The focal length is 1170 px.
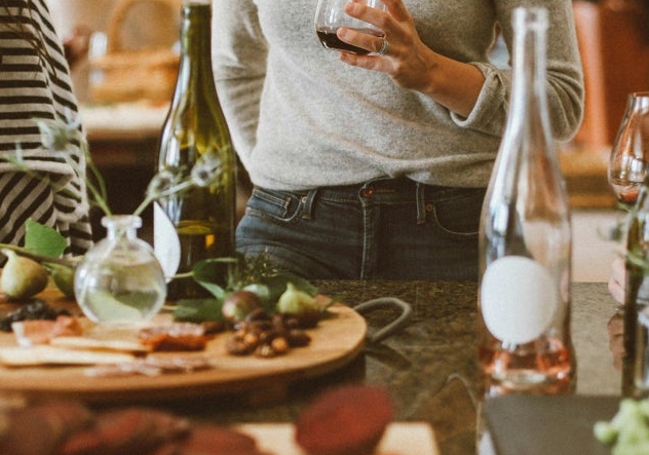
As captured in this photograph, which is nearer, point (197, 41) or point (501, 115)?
point (197, 41)

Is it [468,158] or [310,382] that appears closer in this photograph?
[310,382]

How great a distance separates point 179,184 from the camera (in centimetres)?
123

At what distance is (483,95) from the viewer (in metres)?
1.61

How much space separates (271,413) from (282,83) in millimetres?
1007

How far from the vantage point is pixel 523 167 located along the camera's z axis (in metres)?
1.02

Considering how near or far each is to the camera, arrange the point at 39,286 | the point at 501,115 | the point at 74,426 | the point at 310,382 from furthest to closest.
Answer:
1. the point at 501,115
2. the point at 39,286
3. the point at 310,382
4. the point at 74,426

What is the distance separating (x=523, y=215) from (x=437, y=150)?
744 mm

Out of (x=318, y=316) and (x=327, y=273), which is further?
(x=327, y=273)

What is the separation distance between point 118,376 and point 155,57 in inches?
121

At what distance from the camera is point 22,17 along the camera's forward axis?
1.77 m

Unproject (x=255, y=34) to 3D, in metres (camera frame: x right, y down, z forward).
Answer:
(-0.12, -0.33, 2.00)

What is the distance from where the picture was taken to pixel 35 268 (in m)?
1.23

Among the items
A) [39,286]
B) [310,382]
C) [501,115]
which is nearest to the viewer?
[310,382]

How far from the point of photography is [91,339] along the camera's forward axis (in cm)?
103

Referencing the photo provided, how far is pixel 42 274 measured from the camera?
1229 millimetres

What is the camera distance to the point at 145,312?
42.4 inches

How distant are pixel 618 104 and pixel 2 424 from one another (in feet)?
21.8

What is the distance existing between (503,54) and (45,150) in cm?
90

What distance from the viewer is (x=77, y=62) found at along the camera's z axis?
346 centimetres

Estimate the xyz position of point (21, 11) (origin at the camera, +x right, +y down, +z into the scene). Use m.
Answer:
(-0.47, -0.33, 1.77)

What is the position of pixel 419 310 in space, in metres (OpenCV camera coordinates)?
(0.11, 0.09, 1.31)

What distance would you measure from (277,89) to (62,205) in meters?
0.39
